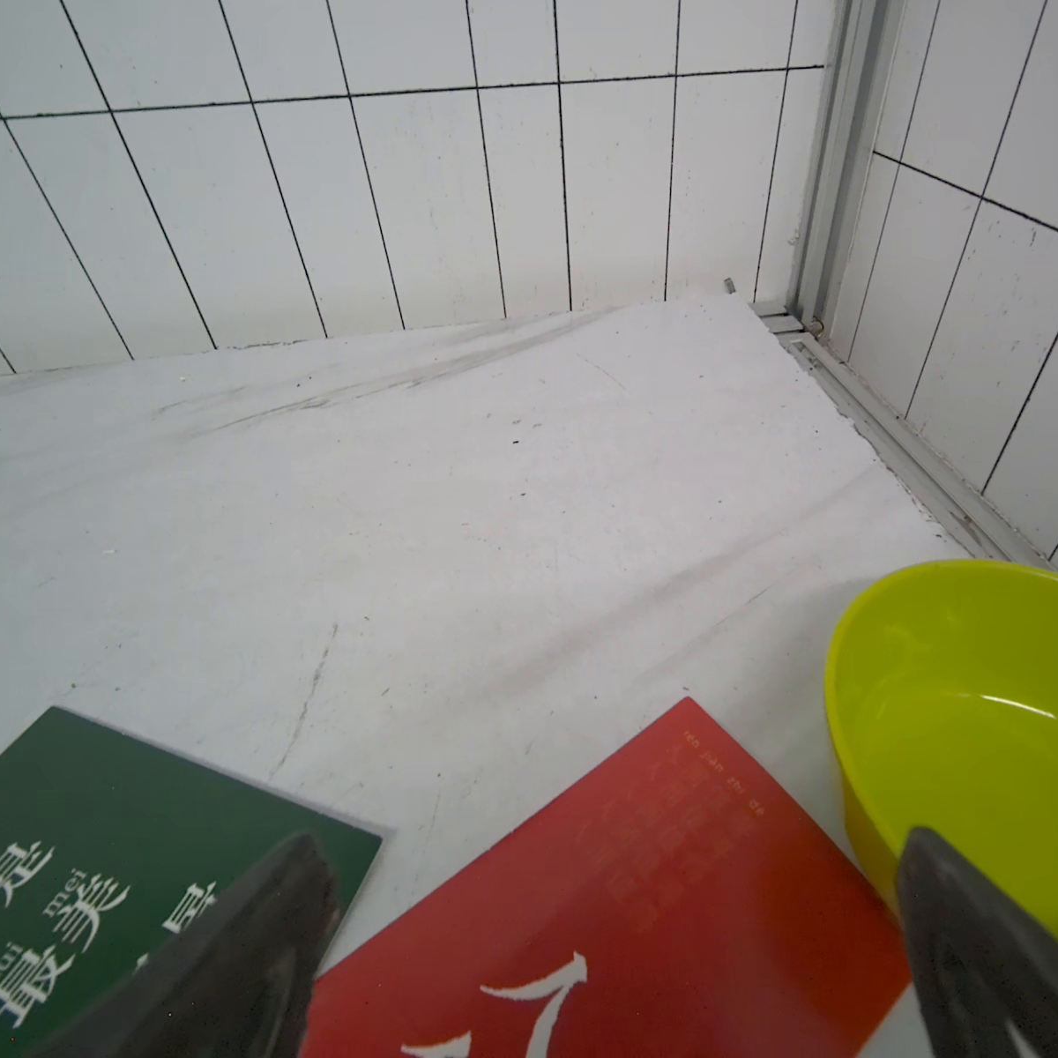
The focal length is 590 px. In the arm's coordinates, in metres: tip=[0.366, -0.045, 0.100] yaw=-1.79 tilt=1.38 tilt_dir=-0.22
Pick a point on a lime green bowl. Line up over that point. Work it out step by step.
Lime green bowl: pixel (1038, 721)
Spot straight below the gripper: (609, 1033)
Gap right in the image ≈ 0.137 m
Gap up in the image ≈ 0.070 m
Image right, in the arm's axes = (cos(yaw), sin(yaw)) = (cos(-1.79), sin(-1.79)) = (-0.217, -0.976)
Image up, in the arm's axes = (-sin(yaw), cos(yaw)) = (0.976, -0.217)
Move = gap right × image right + gap up × image up = 0.137 × (-0.217, -0.976) + 0.070 × (0.976, -0.217) = (0.039, -0.149) m
Target = tip + move = (0.366, -0.045) + (0.039, -0.149) = (0.405, -0.194) m
Length of the move = √(0.039² + (-0.149)²) = 0.154 m
Lined up before moving (within 0.02 m)? 0.154 ≥ 0.02, so no
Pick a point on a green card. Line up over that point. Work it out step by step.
Green card: pixel (85, 846)
Spot straight below the gripper: (609, 1033)
Gap right in the image ≈ -0.158 m
Gap up in the image ≈ 0.042 m
Image right, in the arm's axes = (cos(yaw), sin(yaw)) = (cos(-1.79), sin(-1.79)) = (-0.217, -0.976)
Image up, in the arm's axes = (-sin(yaw), cos(yaw)) = (0.976, -0.217)
Move = gap right × image right + gap up × image up = -0.158 × (-0.217, -0.976) + 0.042 × (0.976, -0.217) = (0.075, 0.145) m
Target = tip + move = (0.366, -0.045) + (0.075, 0.145) = (0.441, 0.100) m
Length of the move = √(0.075² + 0.145²) = 0.163 m
Lined up before moving (within 0.02 m)? 0.163 ≥ 0.02, so no
